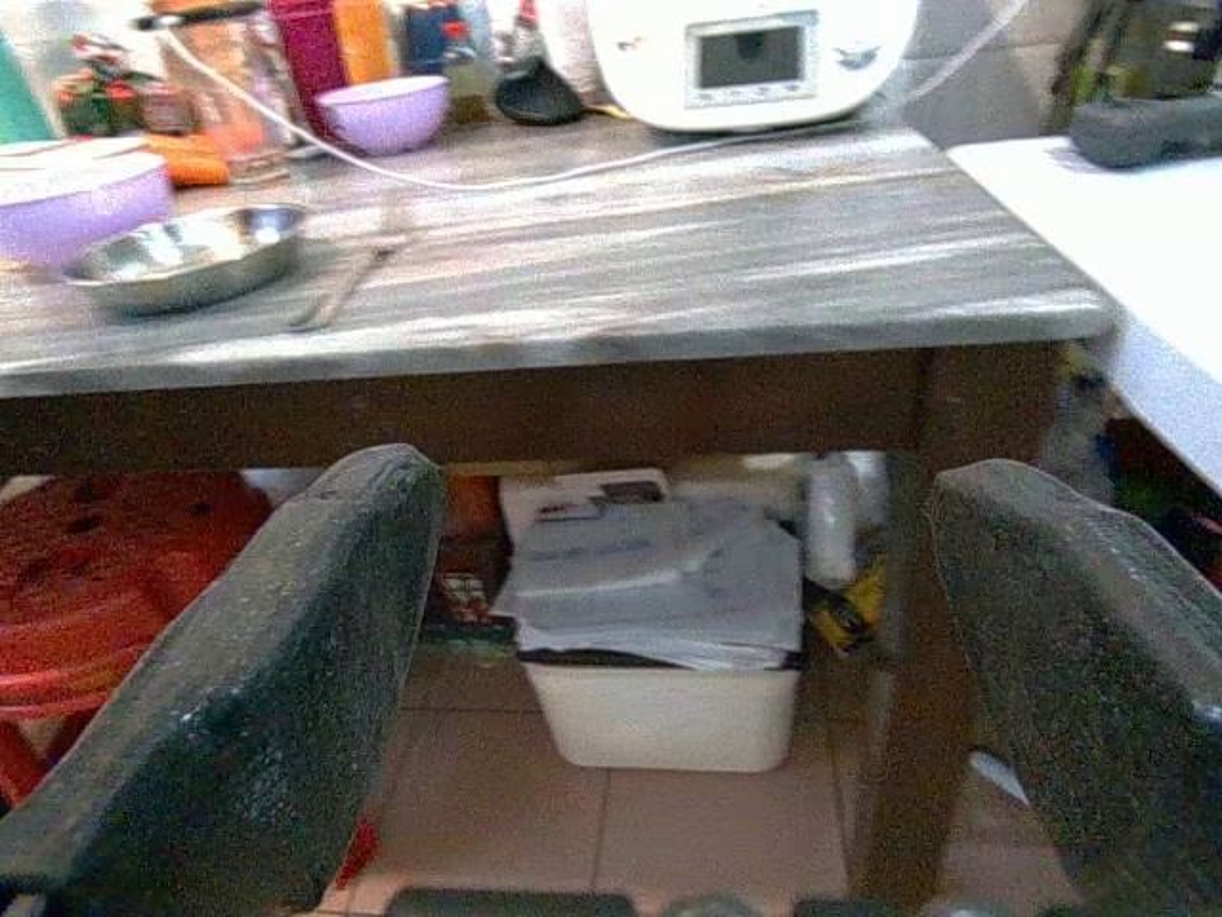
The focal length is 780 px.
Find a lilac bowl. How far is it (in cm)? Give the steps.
Location: (388, 115)
Edges: (332, 127), (447, 106)
Apparent size = √((447 - 332)² + (127 - 106)²) = 117 px
Real size ≈ 12.3 cm
Distance = focal length · real size / apparent size = 780 · 12.3 / 117 = 82.0 cm
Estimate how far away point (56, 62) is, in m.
0.97
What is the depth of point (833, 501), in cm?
92.5
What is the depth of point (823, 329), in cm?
35.3
